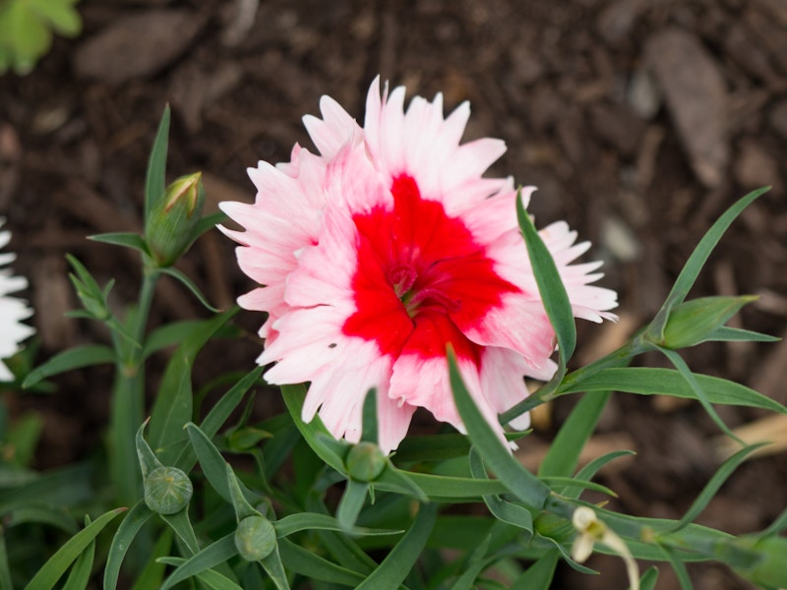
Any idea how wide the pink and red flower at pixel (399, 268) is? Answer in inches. 1.4
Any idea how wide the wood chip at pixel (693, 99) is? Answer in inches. 0.4
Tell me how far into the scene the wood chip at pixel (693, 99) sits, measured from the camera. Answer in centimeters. 23.2
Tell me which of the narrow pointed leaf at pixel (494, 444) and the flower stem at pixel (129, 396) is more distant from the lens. flower stem
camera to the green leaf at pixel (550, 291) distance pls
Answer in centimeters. 12.5
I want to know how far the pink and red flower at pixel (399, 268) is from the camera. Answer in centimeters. 13.9
